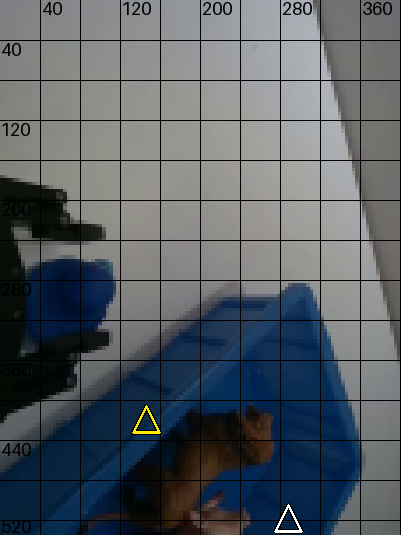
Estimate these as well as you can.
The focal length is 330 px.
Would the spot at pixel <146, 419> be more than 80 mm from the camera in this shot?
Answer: Yes
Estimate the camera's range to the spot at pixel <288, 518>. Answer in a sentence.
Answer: The range from the camera to the spot at pixel <288, 518> is 244 mm.
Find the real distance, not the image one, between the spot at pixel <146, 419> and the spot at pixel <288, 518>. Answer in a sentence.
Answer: The real-world distance between the spot at pixel <146, 419> and the spot at pixel <288, 518> is approximately 179 mm.
